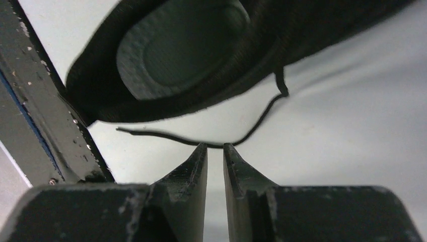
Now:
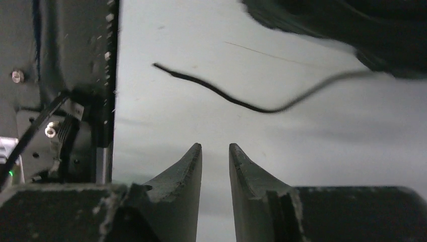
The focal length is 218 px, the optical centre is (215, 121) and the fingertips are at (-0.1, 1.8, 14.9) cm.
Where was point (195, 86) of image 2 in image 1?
[154, 139]
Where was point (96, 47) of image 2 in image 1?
[80, 144]
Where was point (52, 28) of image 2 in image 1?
[53, 144]
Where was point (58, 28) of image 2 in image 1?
[56, 143]
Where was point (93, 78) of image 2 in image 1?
[90, 166]
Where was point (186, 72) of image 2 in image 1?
[141, 129]
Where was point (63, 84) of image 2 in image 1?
[77, 177]
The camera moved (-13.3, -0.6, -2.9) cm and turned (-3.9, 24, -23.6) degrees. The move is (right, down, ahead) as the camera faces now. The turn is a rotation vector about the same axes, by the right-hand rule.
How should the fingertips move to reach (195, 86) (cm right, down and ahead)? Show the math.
Match in image 1: (154, 139)
Lens distortion: small
Without the rotation = (154, 139) rotated by (3.9, -24, 23.6) degrees = (38, 73)
Disparity in x = 38 - 195 = -157 px
Pixels from centre = 38 - 215 = -177 px
Depth = (focal length × move right - pixels from centre × move ahead) / disparity = (218 × (-13.3) - (-177) × (-2.9)) / (-157) = (-2899.4 - 513.3) / (-157) = -3412.7 / (-157) = 21.7 cm
Right of the camera = (x - centre x) × depth / focal length = (195 - 215) × 21.7 / 218 = -2.0 cm
Down from the camera = (y - centre y) × depth / focal length = (86 - 121) × 21.7 / 218 = -3.5 cm
Offset = (right, down, depth) - fingertips = (-2.0, -3.5, 21.7) - (-0.1, 1.8, 14.9) = (-1.9, -5.3, 6.8) cm
Between the fingers? no
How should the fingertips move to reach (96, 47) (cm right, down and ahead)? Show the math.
Match in image 1: (80, 144)
Lens distortion: small
Without the rotation = (80, 144) rotated by (3.9, -24, 23.6) degrees = (-96, 27)
Disparity in x = -96 - 96 = -192 px
Pixels from centre = -96 - 215 = -311 px
Depth = (focal length × move right - pixels from centre × move ahead) / disparity = (218 × (-13.3) - (-311) × (-2.9)) / (-192) = (-2899.4 - 901.9) / (-192) = -3801.3 / (-192) = 19.8 cm
Right of the camera ≈ -11.0 cm
Down from the camera ≈ -6.8 cm
Offset = (right, down, depth) - fingertips = (-11.0, -6.8, 19.8) - (-0.1, 1.8, 14.9) = (-10.9, -8.6, 4.9) cm
Between the fingers? no
